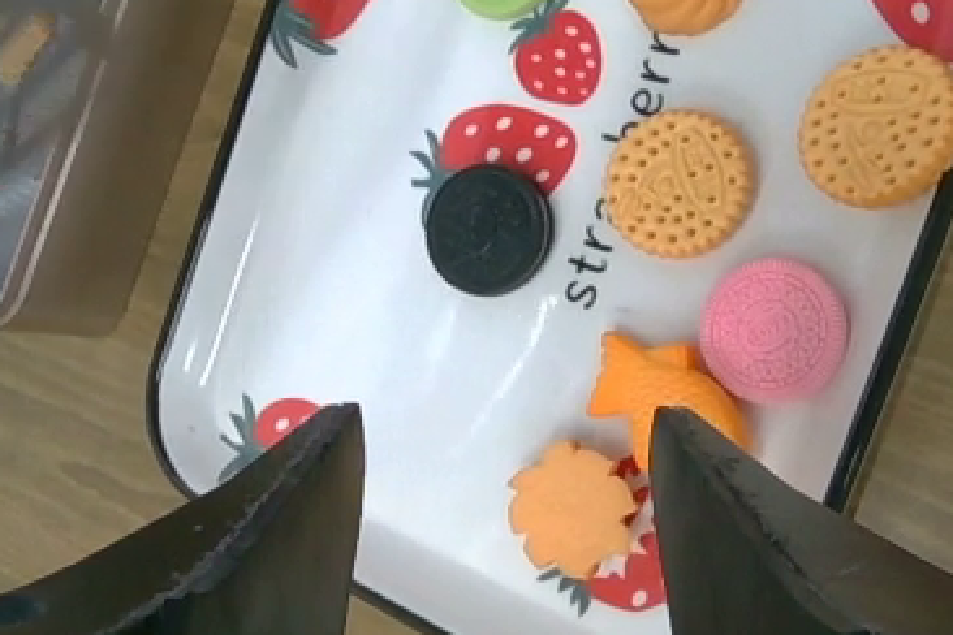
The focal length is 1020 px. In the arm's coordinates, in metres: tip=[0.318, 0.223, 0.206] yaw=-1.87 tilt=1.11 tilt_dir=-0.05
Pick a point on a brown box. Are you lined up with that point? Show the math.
Brown box: pixel (141, 29)
Going straight down, the gripper lands at: (772, 463)
Gap right in the picture ≈ -0.222 m
Gap up in the picture ≈ 0.169 m
Picture right, in the arm's axes = (cos(yaw), sin(yaw)) = (cos(-1.87), sin(-1.87)) = (-0.295, -0.956)
Picture up, in the arm's axes = (-sin(yaw), cos(yaw)) = (0.956, -0.295)
Move = gap right * picture right + gap up * picture up = -0.222 * (-0.295, -0.956) + 0.169 * (0.956, -0.295) = (0.227, 0.162) m
Goal = tip + move = (0.318, 0.223) + (0.227, 0.162) = (0.545, 0.385) m
Distance to move = sqrt(0.227^2 + 0.162^2) = 0.279 m
Lined up (within 0.02 m)? 0.279 >= 0.02, so no
